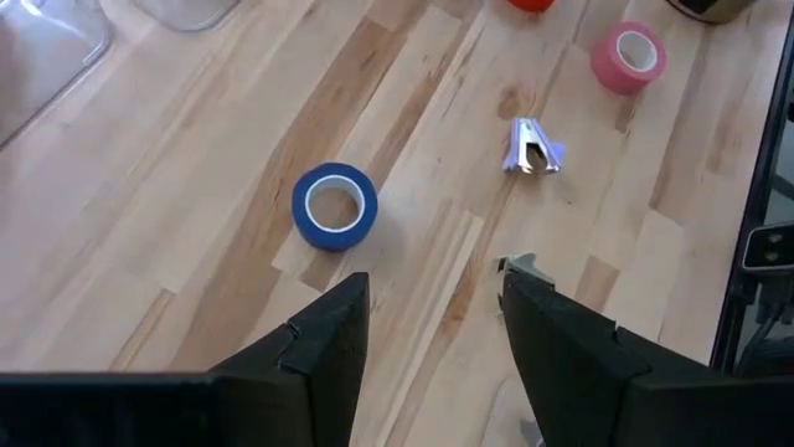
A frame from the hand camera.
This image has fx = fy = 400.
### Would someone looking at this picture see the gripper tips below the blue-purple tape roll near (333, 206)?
yes

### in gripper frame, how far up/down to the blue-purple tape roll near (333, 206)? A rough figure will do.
4cm down

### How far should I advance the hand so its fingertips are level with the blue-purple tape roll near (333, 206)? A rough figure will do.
about 20cm

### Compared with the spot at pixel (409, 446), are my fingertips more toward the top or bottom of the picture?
top

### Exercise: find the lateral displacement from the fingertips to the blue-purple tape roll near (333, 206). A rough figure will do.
6cm left

